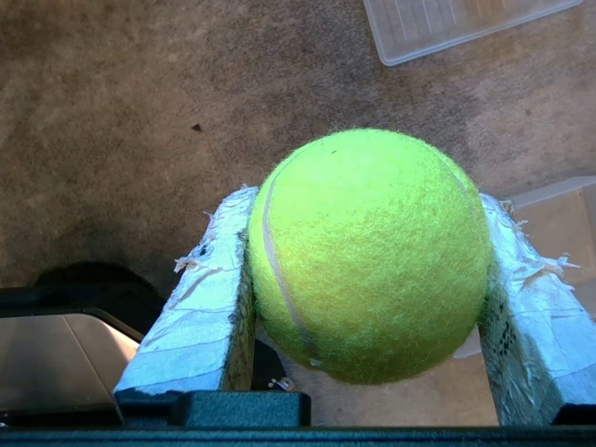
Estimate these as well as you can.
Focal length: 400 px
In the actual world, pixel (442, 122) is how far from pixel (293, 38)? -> approx. 22.9 centimeters
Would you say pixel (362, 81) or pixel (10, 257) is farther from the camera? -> pixel (10, 257)
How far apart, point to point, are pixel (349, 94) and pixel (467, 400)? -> approx. 50.3 centimeters
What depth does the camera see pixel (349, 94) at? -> approx. 53.9 centimeters
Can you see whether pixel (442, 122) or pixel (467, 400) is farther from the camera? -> pixel (467, 400)
